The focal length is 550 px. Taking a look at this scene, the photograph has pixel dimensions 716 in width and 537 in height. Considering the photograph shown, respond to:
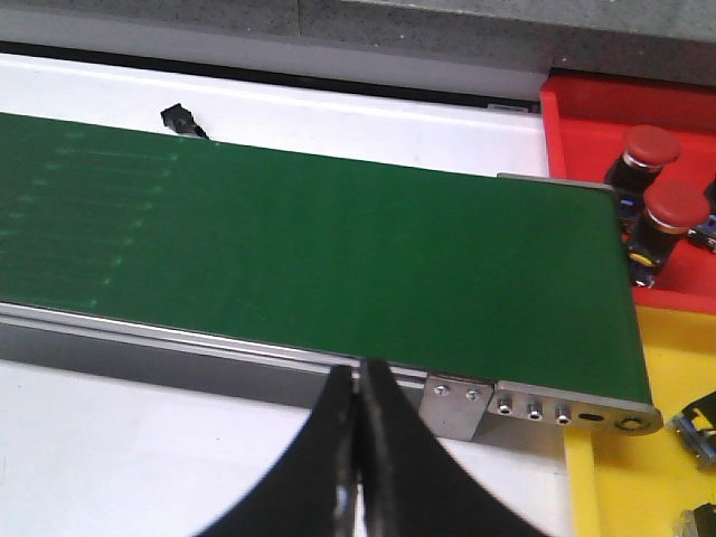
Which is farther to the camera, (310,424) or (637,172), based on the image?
(637,172)

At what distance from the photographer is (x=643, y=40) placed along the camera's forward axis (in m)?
0.440

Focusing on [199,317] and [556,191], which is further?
[556,191]

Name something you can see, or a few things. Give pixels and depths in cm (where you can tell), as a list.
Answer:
- red tray (627,124)
- green conveyor belt (314,247): 32.5 cm
- yellow tray (676,368): 35.4 cm

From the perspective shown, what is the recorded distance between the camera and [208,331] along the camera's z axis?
28.5cm

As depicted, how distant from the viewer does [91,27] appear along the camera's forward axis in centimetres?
52.3

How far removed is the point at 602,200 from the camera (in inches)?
13.91

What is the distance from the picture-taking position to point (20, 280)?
0.303m

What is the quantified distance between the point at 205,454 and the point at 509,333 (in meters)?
0.183

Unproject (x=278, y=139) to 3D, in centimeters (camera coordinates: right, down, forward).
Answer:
(-6.8, -10.4, 49.4)

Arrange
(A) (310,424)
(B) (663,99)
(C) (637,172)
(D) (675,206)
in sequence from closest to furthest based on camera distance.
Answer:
1. (A) (310,424)
2. (D) (675,206)
3. (C) (637,172)
4. (B) (663,99)

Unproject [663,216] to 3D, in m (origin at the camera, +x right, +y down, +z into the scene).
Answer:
(0.189, -0.024, 0.339)

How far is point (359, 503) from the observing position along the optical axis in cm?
9.3

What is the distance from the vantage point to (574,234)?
1.101ft

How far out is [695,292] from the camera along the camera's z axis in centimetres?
39.2

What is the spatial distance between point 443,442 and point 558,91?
1.090 feet

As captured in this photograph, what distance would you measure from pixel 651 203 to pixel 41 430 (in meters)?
0.391

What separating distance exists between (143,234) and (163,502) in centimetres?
15.0
